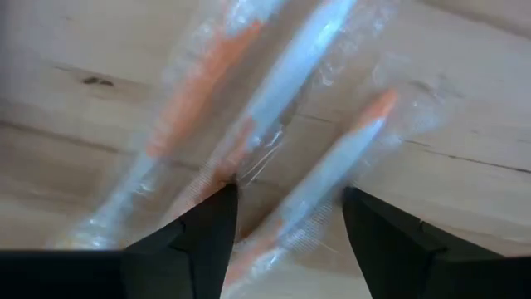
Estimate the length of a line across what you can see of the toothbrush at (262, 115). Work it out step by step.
Actual size ≈ 1.1 cm
Edge pixels: (248, 105), (273, 123)
Apparent size = √((273 - 248)² + (123 - 105)²) = 31 px
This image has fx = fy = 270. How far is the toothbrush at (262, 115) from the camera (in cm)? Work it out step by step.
Distance from the camera = focal length × actual size / apparent size = 270 × 1.1 / 31 = 9.6 cm
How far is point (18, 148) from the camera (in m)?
0.103
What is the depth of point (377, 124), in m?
0.101
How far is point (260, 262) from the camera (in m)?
0.119
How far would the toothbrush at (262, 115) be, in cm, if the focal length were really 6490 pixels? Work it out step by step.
Distance from the camera = focal length × actual size / apparent size = 6490 × 1.1 / 31 = 230.3 cm
